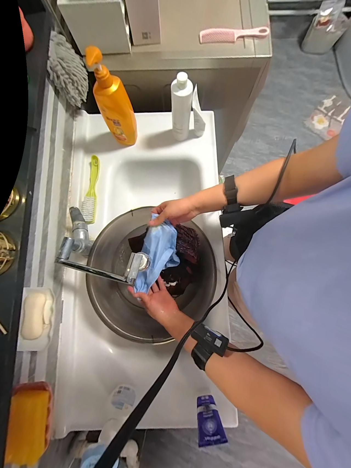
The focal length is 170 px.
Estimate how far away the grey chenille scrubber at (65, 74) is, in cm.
51.9
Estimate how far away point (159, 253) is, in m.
0.452
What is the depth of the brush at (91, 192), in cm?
58.8
